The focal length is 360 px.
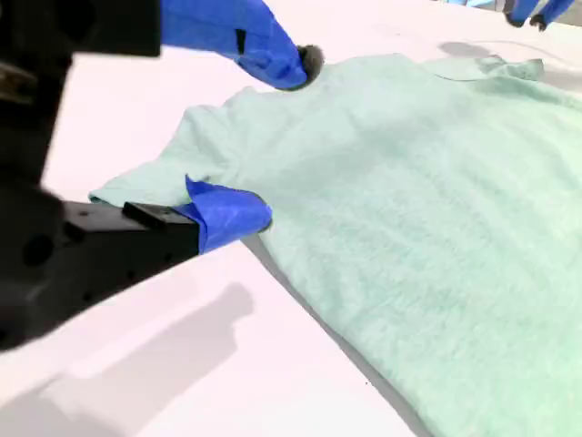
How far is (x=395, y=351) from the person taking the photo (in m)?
0.192

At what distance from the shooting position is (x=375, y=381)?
181 mm

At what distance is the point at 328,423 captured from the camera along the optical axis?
0.168 meters

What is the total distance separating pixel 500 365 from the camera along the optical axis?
0.187 meters
